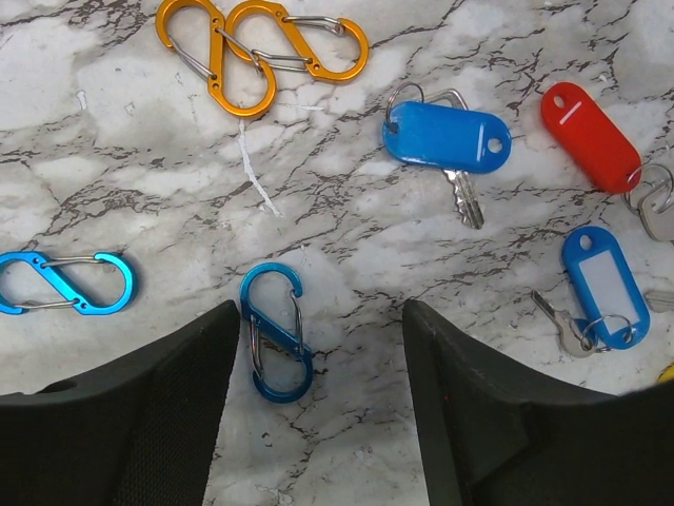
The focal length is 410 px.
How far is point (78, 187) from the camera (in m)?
0.148
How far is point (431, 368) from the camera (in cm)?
10.8
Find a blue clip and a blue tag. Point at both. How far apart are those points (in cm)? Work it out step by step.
Blue clip: pixel (293, 345), depth: about 15.2 cm
Blue tag: pixel (424, 134), depth: about 14.8 cm
Gap across the image: about 9.0 cm
Depth gap = 15.2 - 14.8 = 0.4 cm
Distance = sqrt(gap across the image^2 + depth gap^2) = sqrt(9.0^2 + 0.4^2) = 9.0 cm
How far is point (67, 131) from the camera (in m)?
0.147
